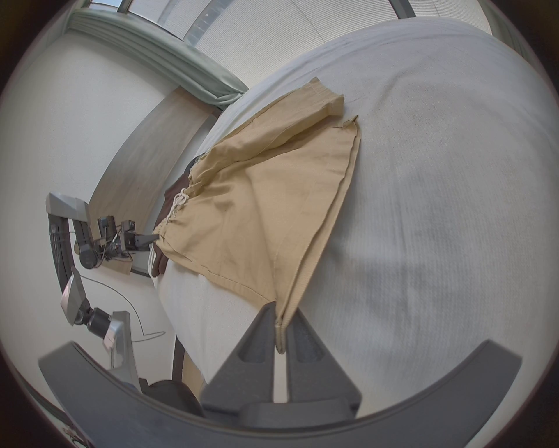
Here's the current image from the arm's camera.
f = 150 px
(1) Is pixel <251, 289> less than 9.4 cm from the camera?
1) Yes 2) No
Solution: 2) No
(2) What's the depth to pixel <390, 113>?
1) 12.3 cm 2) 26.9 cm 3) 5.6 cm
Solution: 1) 12.3 cm
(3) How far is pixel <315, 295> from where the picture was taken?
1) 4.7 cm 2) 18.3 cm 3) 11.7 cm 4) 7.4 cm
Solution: 3) 11.7 cm
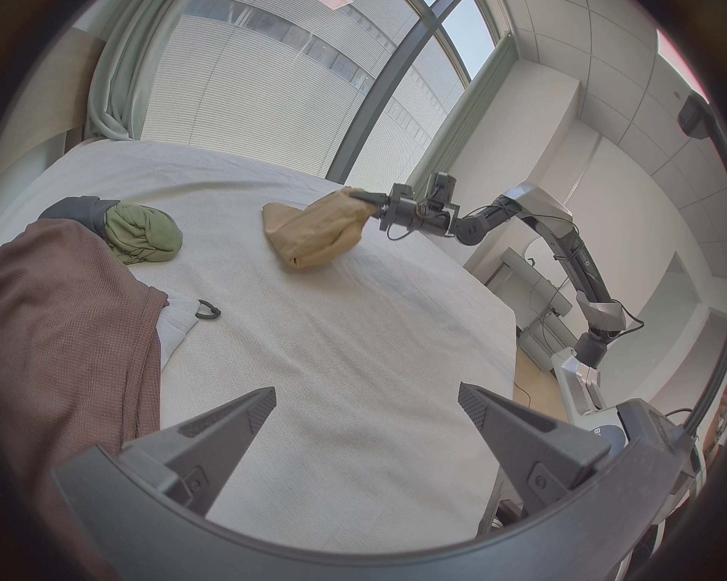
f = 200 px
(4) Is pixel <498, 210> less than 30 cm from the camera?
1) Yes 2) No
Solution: 2) No
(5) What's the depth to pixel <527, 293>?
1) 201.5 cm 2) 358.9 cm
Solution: 1) 201.5 cm
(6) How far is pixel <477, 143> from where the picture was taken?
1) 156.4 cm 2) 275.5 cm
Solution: 1) 156.4 cm
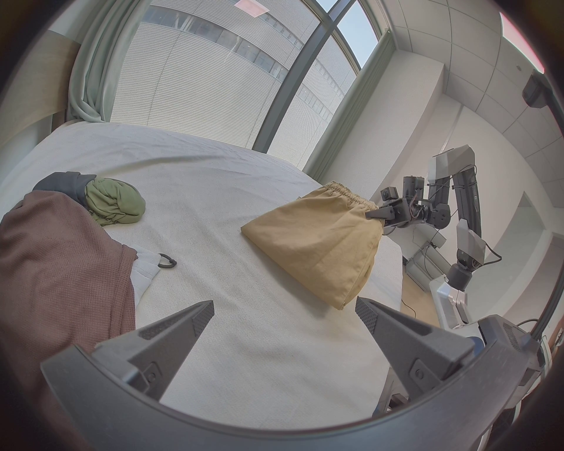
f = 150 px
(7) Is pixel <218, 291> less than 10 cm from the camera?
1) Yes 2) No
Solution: 2) No
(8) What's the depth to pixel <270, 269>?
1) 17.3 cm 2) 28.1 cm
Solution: 2) 28.1 cm
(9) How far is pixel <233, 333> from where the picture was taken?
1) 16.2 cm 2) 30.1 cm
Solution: 1) 16.2 cm
